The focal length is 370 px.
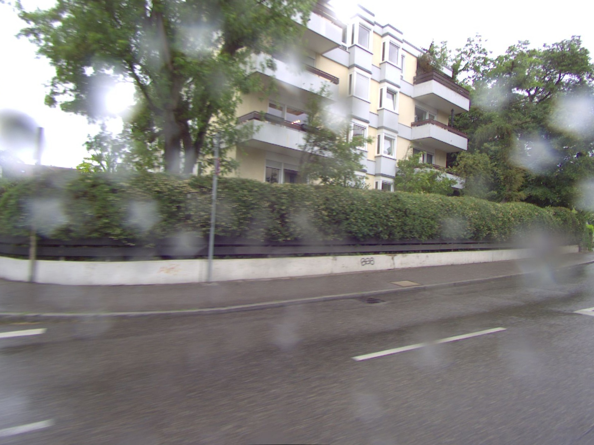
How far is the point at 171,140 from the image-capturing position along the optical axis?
35.8ft

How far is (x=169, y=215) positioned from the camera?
26.1 ft

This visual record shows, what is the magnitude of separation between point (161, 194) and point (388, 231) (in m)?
6.91

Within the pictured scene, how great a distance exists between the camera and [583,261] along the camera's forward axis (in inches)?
704

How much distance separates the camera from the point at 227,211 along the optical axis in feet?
27.5

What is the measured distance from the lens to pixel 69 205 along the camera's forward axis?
7.57 metres

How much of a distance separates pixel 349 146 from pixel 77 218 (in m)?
8.04

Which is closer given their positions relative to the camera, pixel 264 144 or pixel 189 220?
pixel 189 220

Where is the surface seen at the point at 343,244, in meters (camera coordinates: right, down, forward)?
(1.33, 0.60, 10.54)

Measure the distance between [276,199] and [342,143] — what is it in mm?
3693

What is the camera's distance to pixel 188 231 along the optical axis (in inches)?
310

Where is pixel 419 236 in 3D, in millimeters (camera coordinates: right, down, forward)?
(4183, 469, 12534)

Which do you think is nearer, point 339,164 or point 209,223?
point 209,223

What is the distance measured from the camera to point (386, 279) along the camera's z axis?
9.56 meters

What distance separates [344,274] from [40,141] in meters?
7.80

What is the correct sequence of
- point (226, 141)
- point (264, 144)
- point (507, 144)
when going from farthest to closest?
point (507, 144)
point (264, 144)
point (226, 141)

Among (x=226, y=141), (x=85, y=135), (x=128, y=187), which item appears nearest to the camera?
(x=128, y=187)

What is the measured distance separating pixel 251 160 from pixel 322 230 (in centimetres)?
799

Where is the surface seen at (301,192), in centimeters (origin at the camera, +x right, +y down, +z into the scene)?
(11, -75, 949)

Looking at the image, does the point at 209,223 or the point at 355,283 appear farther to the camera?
the point at 355,283

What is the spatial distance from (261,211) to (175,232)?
2023 millimetres

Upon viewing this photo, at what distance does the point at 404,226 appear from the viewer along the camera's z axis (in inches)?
460

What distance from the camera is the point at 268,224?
8.80 m
